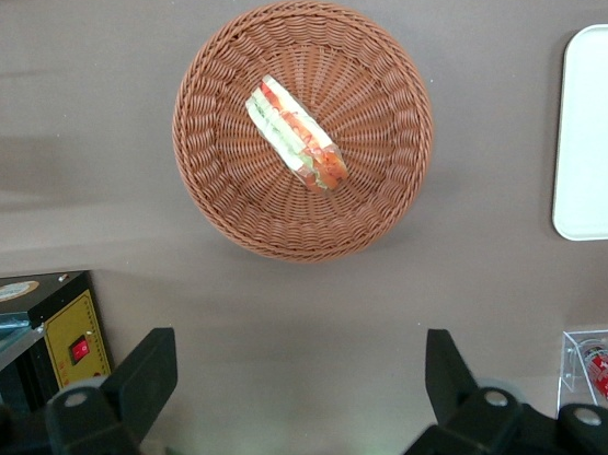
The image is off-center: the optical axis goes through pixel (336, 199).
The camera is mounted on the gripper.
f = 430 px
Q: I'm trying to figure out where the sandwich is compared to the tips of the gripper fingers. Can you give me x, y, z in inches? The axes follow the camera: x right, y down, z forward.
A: [-1.1, -4.6, 10.3]
